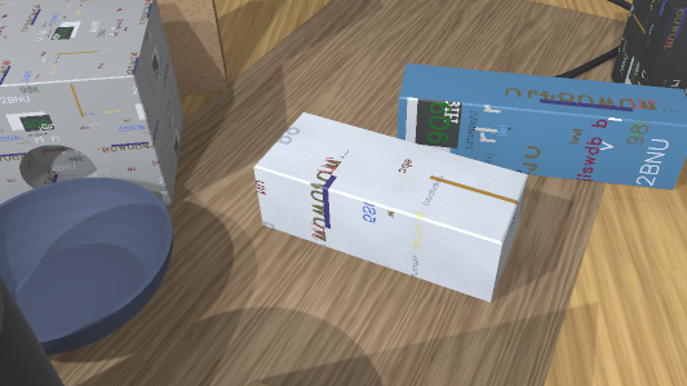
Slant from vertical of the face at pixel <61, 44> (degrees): 90
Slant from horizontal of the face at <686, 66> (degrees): 90
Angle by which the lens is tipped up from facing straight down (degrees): 46
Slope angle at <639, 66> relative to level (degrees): 90
